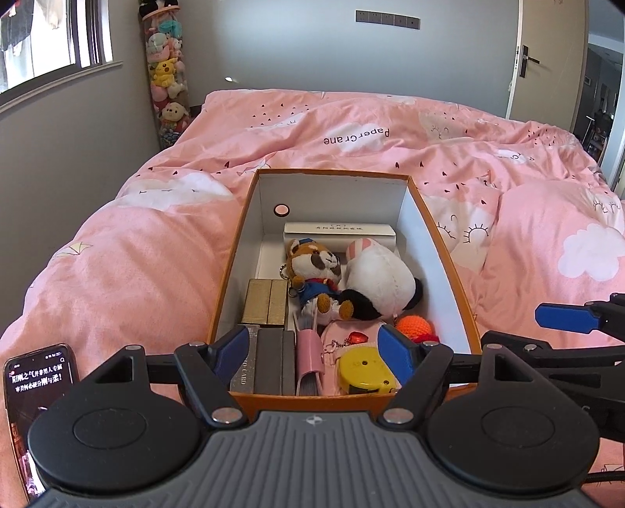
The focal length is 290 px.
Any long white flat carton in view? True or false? true
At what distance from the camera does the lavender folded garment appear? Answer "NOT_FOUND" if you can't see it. NOT_FOUND
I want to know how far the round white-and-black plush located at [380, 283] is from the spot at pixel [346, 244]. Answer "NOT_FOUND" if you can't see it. Looks like 0.098 m.
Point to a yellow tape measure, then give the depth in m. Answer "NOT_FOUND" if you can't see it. [365, 371], 0.239 m
